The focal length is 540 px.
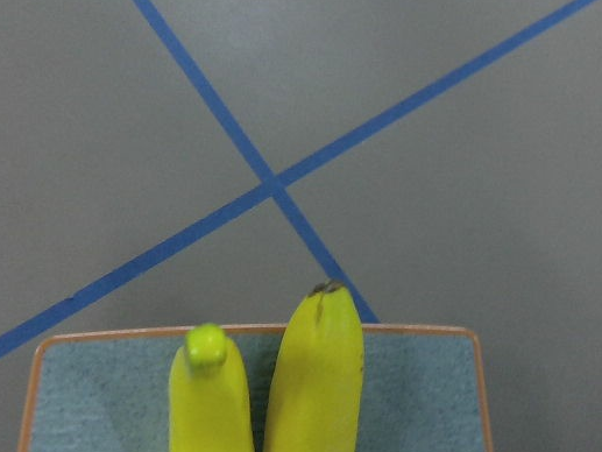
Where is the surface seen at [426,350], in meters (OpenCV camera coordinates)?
(0.061, 0.061, 0.260)

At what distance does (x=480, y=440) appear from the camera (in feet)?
0.825

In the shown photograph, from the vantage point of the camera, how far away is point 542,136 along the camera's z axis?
391 millimetres

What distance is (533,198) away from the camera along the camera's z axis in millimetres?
373

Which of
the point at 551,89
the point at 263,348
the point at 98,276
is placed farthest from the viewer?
the point at 551,89

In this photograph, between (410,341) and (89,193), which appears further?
(89,193)

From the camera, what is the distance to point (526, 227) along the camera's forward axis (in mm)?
365

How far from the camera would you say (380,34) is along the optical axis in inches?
15.63

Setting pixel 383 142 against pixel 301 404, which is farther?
pixel 383 142

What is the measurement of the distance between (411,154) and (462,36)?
4.46 inches

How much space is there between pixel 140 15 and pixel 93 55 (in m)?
0.043

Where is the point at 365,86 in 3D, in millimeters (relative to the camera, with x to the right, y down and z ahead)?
(45, -98, 380)

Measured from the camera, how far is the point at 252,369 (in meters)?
0.231

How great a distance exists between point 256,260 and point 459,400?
14.0 centimetres

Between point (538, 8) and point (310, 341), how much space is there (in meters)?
0.363

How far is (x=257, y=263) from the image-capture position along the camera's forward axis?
32.7 centimetres

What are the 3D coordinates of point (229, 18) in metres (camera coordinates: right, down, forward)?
(-0.049, -0.144, 0.380)

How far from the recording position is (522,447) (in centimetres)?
31.6

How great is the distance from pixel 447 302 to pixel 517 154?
0.412 feet

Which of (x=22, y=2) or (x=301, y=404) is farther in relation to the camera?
(x=22, y=2)

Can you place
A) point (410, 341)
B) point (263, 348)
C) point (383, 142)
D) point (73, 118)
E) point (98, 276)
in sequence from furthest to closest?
point (383, 142), point (73, 118), point (98, 276), point (410, 341), point (263, 348)

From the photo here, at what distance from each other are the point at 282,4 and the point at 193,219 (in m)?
0.175

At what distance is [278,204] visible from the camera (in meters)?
0.341
